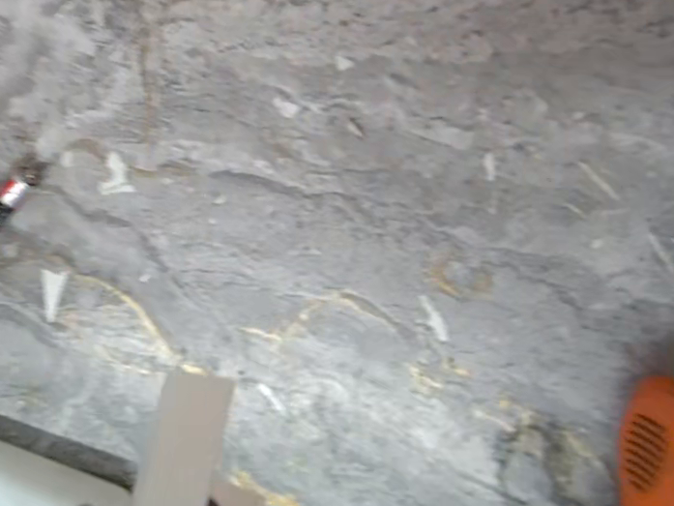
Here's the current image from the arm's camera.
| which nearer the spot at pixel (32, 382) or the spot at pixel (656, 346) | the spot at pixel (656, 346) |
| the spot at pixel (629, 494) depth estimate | 19 centimetres |
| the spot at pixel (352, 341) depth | 20 centimetres |
